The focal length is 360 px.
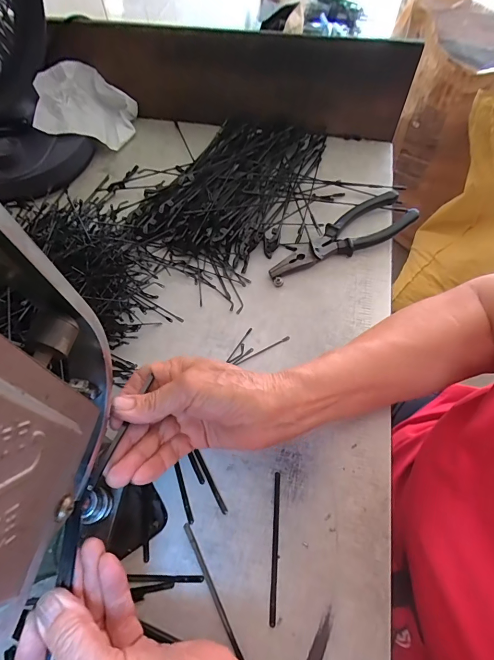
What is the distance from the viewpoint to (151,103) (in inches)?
20.32

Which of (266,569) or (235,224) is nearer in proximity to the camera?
(266,569)

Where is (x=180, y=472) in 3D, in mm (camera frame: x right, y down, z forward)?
(-55, 117, 297)

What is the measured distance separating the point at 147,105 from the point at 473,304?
1.652ft

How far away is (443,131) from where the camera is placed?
0.972 m

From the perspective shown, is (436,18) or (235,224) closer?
(235,224)

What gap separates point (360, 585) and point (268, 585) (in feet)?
0.220

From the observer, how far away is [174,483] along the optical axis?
29.3cm

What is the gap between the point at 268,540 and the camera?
0.900 feet

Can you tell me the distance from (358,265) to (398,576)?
295 mm

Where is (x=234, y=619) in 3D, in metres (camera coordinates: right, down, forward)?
(-0.009, 0.203, 0.253)

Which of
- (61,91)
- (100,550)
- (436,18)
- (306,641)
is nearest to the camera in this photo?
(100,550)

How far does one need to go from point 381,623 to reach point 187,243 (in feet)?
1.206

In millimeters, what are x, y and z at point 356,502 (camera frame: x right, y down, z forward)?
(88, 138, 288)

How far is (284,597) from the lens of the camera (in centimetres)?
25.8

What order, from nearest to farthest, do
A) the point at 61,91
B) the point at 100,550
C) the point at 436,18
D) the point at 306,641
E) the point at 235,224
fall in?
the point at 100,550
the point at 306,641
the point at 235,224
the point at 61,91
the point at 436,18

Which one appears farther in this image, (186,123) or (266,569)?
(186,123)

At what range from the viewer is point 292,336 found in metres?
0.358

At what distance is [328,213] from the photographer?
1.444 feet

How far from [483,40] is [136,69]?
100.8cm

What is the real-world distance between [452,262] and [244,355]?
0.921 m

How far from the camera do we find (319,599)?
258 mm

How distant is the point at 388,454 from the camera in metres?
0.303
